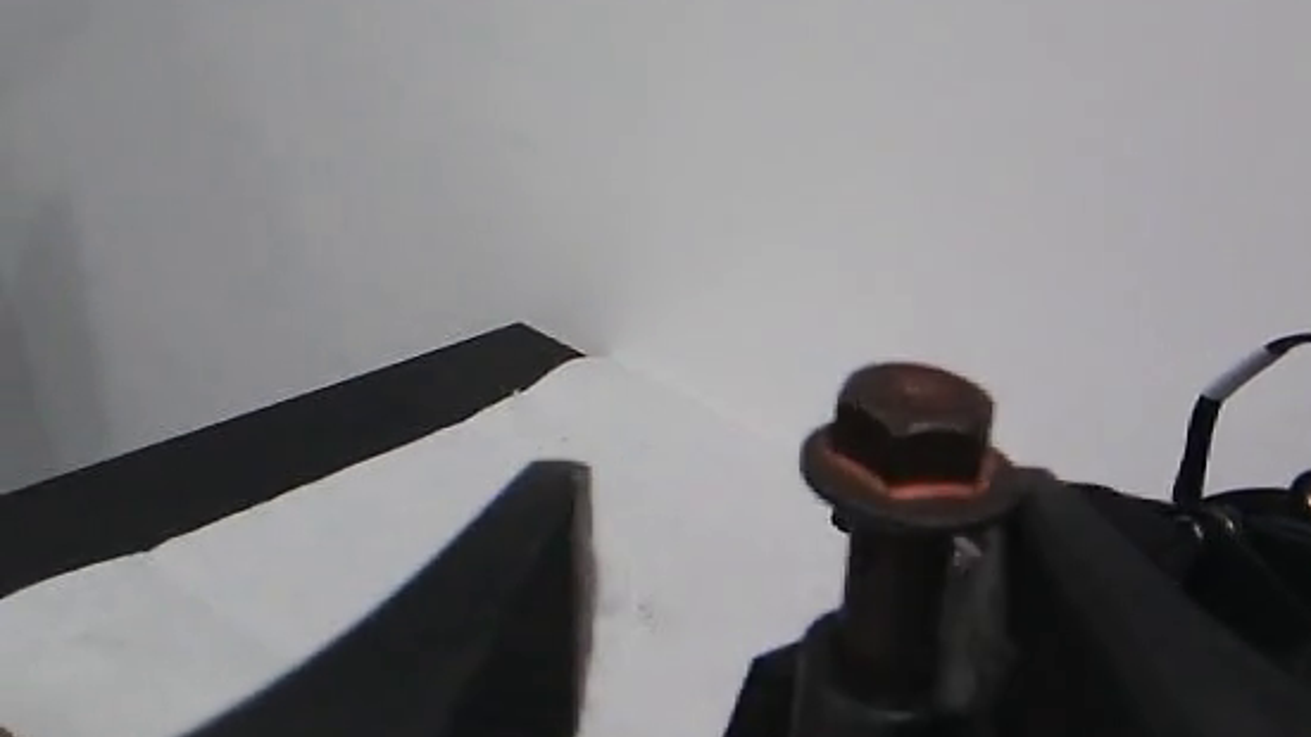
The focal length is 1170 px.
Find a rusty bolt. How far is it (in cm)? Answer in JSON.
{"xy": [912, 424], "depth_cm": 9.9}
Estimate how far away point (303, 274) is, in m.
0.956
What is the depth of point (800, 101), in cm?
71.1
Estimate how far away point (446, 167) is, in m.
0.867
